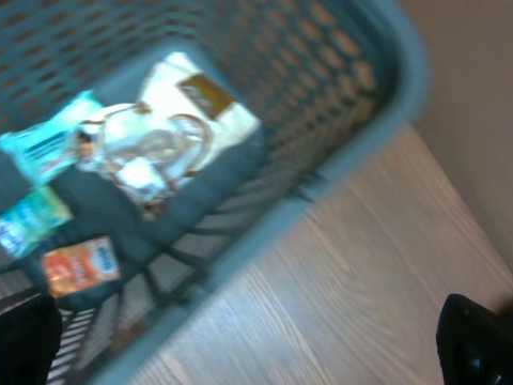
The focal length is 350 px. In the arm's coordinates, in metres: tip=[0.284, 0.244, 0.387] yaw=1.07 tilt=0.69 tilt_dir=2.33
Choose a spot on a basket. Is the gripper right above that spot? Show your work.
Basket: pixel (319, 63)
Spot straight below the gripper: (176, 283)
Gap right in the image ≈ 0.140 m
Gap up in the image ≈ 0.213 m
Image right, in the arm's axes = (cos(yaw), sin(yaw)) = (cos(1.07), sin(1.07)) = (0.480, 0.877)
Image up, in the arm's axes = (-sin(yaw), cos(yaw)) = (-0.877, 0.480)
Move = gap right × image right + gap up × image up = 0.140 × (0.480, 0.877) + 0.213 × (-0.877, 0.480) = (-0.120, 0.225) m
Goal = tip + move = (0.284, 0.244) + (-0.120, 0.225) = (0.164, 0.469) m
Distance to move = √((-0.120)² + 0.225²) = 0.255 m
Lined up (within 0.02 m)? 0.255 ≥ 0.02, so no
